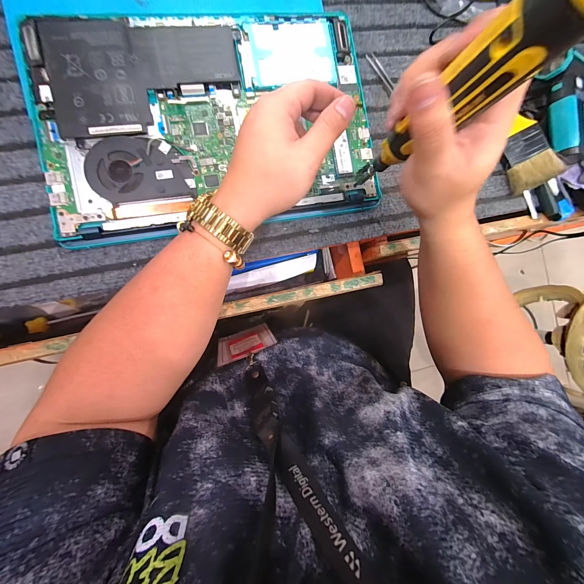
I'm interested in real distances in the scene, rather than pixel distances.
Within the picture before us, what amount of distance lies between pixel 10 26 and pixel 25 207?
184mm

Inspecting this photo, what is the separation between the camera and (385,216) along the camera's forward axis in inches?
13.53

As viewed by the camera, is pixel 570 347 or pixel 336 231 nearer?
pixel 336 231

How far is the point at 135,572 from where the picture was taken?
154 mm

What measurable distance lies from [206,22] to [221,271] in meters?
0.293

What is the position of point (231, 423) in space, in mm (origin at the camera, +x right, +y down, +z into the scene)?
(-65, 140, 284)

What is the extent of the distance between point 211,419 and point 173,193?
0.245 m

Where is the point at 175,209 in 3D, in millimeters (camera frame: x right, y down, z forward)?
(-128, -91, 292)

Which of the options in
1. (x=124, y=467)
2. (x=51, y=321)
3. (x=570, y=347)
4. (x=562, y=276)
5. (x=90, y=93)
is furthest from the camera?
(x=562, y=276)

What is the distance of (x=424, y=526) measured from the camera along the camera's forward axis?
0.170m

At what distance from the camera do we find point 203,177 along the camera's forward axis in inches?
11.68

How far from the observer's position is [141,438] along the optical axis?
24.6 centimetres

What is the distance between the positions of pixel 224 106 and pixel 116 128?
11.6 cm

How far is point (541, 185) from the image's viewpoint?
1.217 ft

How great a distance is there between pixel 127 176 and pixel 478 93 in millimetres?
308

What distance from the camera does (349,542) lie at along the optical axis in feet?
0.592

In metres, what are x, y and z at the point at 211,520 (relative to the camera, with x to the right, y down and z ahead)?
(-0.057, 0.161, 0.188)

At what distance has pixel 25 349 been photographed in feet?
0.915

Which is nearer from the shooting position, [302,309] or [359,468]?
[359,468]

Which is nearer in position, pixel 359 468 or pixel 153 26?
pixel 359 468

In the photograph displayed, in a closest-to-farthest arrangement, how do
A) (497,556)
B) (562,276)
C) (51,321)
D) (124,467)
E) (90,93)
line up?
1. (497,556)
2. (124,467)
3. (90,93)
4. (51,321)
5. (562,276)

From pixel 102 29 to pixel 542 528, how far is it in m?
0.568

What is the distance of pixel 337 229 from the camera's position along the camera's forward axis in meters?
0.332
